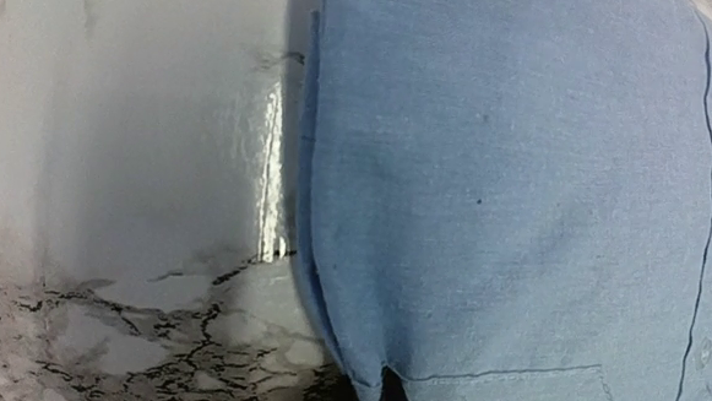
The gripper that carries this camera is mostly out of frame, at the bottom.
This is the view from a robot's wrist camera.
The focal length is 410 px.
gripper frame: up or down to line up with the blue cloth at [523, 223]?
up

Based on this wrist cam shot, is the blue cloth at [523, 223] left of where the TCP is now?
nope

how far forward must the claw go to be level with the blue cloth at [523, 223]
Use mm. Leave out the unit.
29

